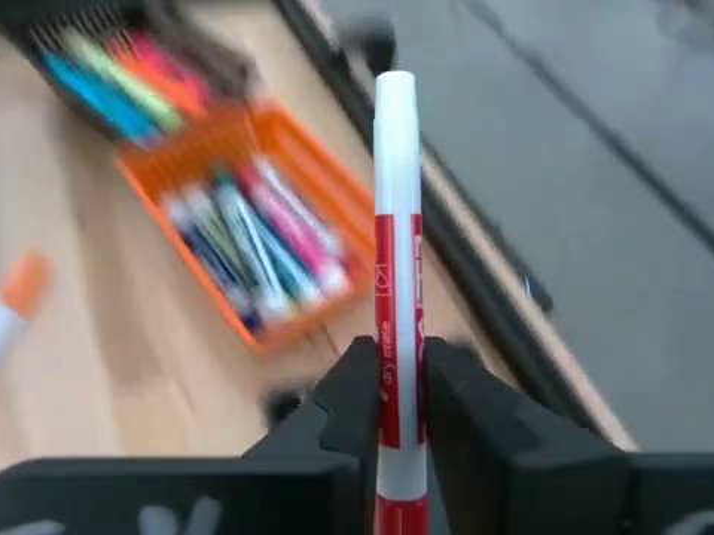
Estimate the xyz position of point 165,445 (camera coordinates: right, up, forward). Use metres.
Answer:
(-0.103, -0.095, 0.257)

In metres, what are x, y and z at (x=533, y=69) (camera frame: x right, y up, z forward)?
(0.758, 0.854, 2.072)

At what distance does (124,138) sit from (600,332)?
4.461 ft

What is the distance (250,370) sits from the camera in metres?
0.285

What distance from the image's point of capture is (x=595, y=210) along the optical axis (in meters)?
1.638

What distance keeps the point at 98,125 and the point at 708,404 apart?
152.2 centimetres

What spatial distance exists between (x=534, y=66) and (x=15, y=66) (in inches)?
82.78

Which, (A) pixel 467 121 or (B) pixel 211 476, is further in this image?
(A) pixel 467 121

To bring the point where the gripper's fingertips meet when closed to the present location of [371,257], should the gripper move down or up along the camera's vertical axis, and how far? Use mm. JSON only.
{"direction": "up", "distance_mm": 25}

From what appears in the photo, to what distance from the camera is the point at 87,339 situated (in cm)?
28.3

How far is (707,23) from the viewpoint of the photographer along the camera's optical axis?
2485 mm

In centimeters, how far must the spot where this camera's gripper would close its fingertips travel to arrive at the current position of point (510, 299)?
23.0

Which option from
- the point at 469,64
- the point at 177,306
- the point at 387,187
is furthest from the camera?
the point at 469,64

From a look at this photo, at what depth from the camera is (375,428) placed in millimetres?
77

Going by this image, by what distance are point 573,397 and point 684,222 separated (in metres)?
1.709

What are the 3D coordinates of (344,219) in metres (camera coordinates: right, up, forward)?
(-0.008, 0.032, 0.318)

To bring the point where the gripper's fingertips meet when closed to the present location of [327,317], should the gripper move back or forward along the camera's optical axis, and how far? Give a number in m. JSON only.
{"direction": "forward", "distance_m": 0.183}

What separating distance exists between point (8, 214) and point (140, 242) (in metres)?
0.093

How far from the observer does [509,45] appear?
2.152 m

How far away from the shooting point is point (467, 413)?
0.237ft

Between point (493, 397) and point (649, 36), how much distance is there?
2.903 m

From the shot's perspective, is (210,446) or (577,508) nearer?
(577,508)

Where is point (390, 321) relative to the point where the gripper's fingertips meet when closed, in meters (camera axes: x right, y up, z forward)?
(-0.003, 0.008, -0.010)

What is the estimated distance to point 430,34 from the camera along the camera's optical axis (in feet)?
6.949

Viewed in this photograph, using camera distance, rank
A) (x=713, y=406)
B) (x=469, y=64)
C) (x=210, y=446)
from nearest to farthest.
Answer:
1. (x=210, y=446)
2. (x=713, y=406)
3. (x=469, y=64)

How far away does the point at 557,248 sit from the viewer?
59.90 inches

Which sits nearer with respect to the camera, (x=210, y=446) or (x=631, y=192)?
(x=210, y=446)
